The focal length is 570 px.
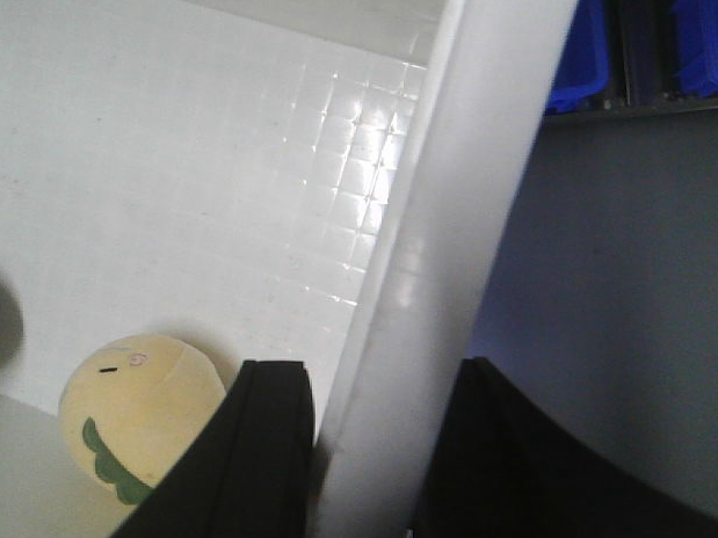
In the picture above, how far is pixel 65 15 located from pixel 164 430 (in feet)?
0.79

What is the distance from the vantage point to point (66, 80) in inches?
12.97

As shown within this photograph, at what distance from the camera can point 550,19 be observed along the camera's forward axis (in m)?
0.07

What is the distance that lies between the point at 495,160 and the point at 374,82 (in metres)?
0.23

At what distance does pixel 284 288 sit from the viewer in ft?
1.04

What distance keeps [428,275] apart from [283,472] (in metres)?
0.03

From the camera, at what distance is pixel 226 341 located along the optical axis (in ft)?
1.06

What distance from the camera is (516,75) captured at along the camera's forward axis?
0.08 metres

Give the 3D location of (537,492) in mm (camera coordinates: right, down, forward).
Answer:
(21, 26, 69)

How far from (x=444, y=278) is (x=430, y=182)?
13mm

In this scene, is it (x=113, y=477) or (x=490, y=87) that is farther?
(x=113, y=477)

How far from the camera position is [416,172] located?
78 mm

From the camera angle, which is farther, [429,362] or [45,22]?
[45,22]

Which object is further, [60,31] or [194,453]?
[60,31]

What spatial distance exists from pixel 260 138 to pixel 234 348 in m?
0.12

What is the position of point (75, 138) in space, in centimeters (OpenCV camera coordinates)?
(-16.4, -7.6, 33.3)

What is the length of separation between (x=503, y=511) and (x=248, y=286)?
25.7 cm

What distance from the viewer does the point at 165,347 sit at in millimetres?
285

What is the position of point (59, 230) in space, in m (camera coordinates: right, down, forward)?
(-0.178, -0.023, 0.344)

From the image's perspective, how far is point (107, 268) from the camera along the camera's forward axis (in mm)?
339

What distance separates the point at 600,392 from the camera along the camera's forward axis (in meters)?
1.00
